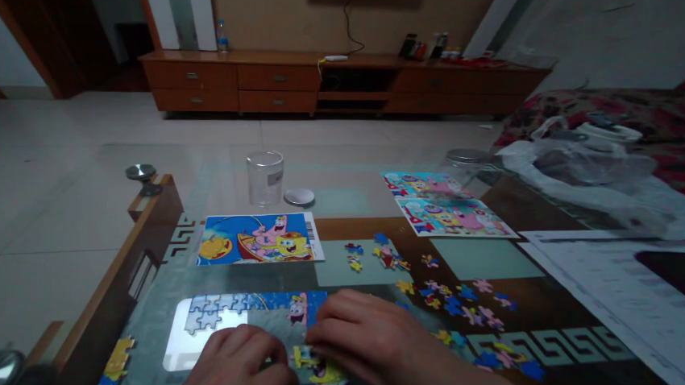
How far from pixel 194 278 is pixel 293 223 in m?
0.202

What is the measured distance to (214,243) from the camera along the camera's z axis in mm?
326

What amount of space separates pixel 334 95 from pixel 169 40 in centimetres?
108.7

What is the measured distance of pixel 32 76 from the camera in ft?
3.781

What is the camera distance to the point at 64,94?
1368 millimetres

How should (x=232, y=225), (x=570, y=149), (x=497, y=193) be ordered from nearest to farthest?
(x=232, y=225) → (x=570, y=149) → (x=497, y=193)

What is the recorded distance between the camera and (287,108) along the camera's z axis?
4.841 feet

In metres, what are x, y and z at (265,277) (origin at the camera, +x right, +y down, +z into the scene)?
(-0.125, 0.181, 0.410)

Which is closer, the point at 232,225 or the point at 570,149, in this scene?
the point at 232,225

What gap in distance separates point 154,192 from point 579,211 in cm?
80.6

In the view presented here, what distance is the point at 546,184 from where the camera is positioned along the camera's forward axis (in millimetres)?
572

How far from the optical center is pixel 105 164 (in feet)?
2.935

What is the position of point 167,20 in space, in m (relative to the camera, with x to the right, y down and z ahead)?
(-0.970, -1.288, 1.119)

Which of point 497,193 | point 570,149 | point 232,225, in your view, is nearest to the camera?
point 232,225

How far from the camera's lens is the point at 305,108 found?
1.517 meters

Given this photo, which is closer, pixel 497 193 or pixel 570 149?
pixel 570 149

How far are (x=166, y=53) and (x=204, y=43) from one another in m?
0.252

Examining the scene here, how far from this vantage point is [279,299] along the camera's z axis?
0.963 feet

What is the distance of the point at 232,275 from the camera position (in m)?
0.400

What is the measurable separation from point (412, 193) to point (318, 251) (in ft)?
0.801

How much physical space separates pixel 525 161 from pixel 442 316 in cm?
47.0

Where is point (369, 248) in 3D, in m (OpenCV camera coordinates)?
(0.033, 0.102, 0.381)
